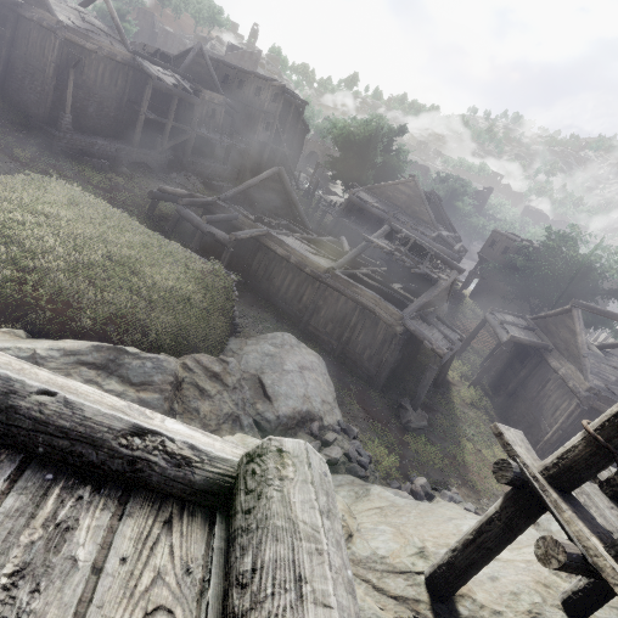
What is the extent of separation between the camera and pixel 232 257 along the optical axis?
23.1 m

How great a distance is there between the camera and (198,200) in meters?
22.9

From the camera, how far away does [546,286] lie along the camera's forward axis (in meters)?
34.0

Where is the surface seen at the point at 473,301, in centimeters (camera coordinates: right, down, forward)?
(1895, -91, 4415)

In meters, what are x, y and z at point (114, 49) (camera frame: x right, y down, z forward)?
(-13.13, -17.64, 26.57)

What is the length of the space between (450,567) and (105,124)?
33.4m

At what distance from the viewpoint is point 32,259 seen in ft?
33.9

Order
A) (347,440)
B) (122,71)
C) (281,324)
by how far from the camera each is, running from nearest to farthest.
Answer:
(347,440), (281,324), (122,71)

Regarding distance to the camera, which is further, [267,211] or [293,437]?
[267,211]

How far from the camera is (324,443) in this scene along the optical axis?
12917 mm

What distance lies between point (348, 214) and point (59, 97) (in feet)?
77.1

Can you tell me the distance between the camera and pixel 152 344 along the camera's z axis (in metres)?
10.9

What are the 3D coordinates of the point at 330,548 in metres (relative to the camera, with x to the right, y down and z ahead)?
(0.08, 0.92, 1.50)

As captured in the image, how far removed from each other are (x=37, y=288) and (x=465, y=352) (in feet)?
88.9

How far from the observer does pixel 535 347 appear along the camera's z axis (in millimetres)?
22004

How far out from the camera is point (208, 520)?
186 cm

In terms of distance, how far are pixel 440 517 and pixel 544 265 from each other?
107ft

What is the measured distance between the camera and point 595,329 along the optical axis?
1262 inches

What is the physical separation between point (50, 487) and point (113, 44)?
1319 inches

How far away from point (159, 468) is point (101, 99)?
1302 inches

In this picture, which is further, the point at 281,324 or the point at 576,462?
the point at 281,324

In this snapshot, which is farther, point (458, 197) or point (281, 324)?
point (458, 197)

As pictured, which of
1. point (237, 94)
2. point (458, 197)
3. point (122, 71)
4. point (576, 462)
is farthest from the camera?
point (458, 197)
